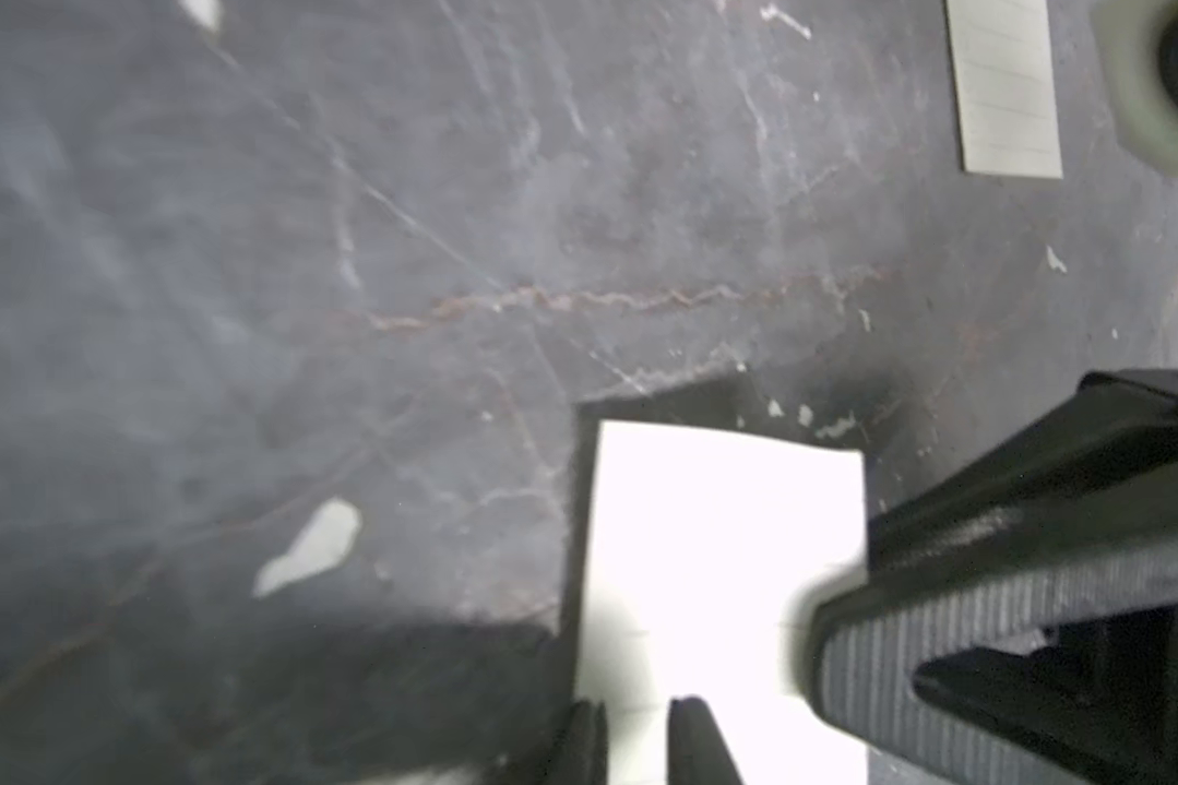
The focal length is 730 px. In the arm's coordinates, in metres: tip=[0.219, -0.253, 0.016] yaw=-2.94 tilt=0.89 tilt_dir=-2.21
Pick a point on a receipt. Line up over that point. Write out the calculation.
Receipt: pixel (715, 554)
Going straight down, the gripper lands at: (590, 699)
Error right in the picture ≈ 0.019 m
Error up in the picture ≈ 0.017 m
Picture right, in the arm's axes = (cos(yaw), sin(yaw)) = (cos(-2.94), sin(-2.94)) = (-0.980, -0.200)
Picture up, in the arm's axes = (-sin(yaw), cos(yaw)) = (0.200, -0.980)
Move = error right × picture right + error up × picture up = 0.019 × (-0.980, -0.200) + 0.017 × (0.200, -0.980) = (-0.015, -0.020) m
Goal = tip + move = (0.219, -0.253) + (-0.015, -0.020) = (0.204, -0.273) m
Distance to move = √((-0.015)² + (-0.020)²) = 0.025 m
Already lined up (within 0.02 m)? 0.025 ≥ 0.02, so no
